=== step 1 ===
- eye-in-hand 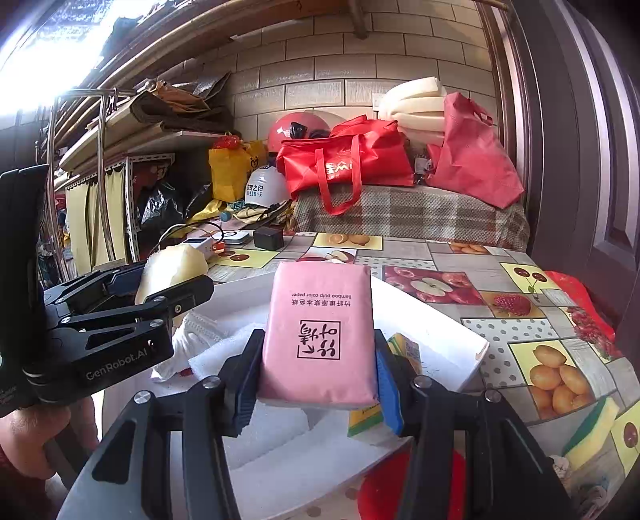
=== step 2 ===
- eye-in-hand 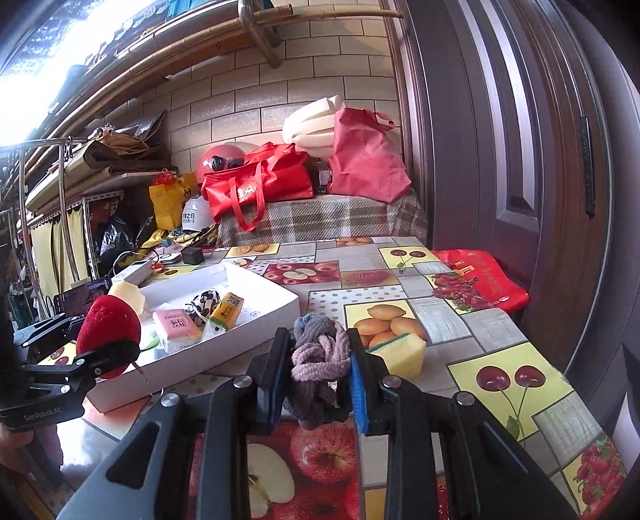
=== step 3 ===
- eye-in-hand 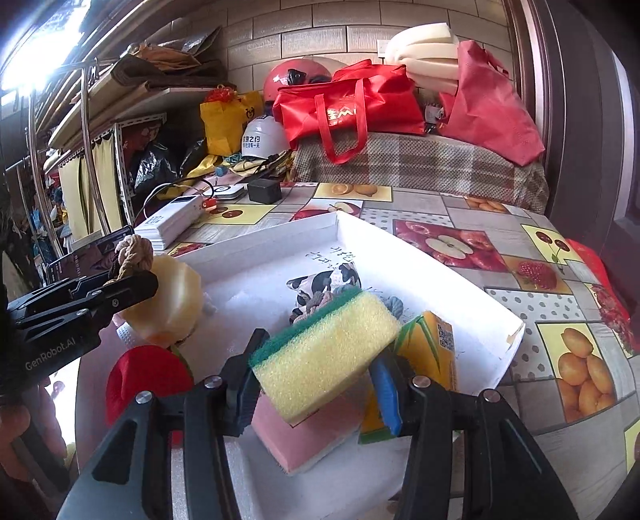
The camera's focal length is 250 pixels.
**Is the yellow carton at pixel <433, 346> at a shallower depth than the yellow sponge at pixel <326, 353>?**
no

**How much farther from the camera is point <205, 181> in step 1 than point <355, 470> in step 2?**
76.1 centimetres

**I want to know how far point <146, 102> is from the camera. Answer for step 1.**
51.8 centimetres

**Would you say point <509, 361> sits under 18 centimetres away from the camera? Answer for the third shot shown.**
yes

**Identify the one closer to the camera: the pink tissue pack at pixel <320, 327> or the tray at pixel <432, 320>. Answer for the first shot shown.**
the pink tissue pack

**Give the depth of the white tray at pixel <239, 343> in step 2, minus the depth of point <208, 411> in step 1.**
20.9 centimetres

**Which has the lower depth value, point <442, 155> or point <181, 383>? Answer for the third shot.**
point <181, 383>

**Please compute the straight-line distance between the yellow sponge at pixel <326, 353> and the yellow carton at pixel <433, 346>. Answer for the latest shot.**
6.3 centimetres

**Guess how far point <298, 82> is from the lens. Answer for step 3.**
59.7 centimetres

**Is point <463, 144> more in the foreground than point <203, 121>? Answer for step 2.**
yes

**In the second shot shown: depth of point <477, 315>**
28.6 centimetres

